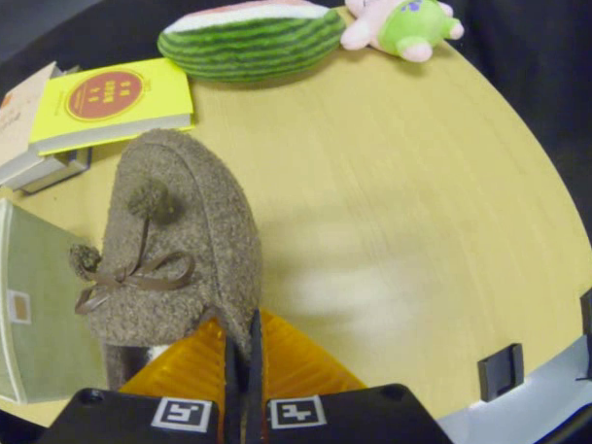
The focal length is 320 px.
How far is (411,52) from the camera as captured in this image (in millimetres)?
395

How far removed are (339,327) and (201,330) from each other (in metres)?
0.235

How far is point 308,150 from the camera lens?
1.375 feet

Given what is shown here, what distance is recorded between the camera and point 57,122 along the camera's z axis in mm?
366

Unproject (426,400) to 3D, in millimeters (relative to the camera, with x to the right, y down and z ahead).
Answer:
(153, 225, 276)

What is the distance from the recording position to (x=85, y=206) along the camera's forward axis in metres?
0.437

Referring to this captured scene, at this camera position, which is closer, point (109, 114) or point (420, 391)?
point (420, 391)

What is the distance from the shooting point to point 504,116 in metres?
0.403

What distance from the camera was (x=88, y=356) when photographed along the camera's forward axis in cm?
31.9

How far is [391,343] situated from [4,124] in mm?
736

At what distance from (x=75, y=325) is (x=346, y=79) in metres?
0.578

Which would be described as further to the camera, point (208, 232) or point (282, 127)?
point (282, 127)

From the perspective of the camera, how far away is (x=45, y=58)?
45.8cm

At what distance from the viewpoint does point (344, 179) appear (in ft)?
1.297

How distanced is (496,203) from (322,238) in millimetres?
235

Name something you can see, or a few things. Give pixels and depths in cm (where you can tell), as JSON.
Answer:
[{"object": "table", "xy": [405, 203], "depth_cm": 37.2}, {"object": "grey-brown woolly shoe", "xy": [176, 241]}, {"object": "small plush toy", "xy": [402, 24], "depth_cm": 37.4}, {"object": "watermelon plush", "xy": [251, 38], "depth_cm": 36.7}]

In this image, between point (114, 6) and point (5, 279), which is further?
point (114, 6)

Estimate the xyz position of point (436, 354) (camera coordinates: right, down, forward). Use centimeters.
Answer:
(15.9, 16.6, 29.8)
